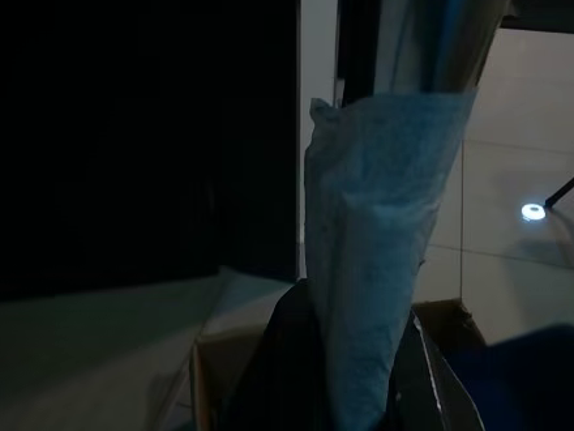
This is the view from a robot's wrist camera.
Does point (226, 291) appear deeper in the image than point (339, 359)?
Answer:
Yes
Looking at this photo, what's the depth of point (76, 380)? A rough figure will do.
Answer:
968 mm
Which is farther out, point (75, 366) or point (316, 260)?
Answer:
Point (75, 366)
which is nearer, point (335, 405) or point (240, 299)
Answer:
Point (335, 405)
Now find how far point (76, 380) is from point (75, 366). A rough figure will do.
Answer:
33 mm
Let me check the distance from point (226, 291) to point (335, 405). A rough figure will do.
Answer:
1101 mm
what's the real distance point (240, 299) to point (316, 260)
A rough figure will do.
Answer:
1081 mm
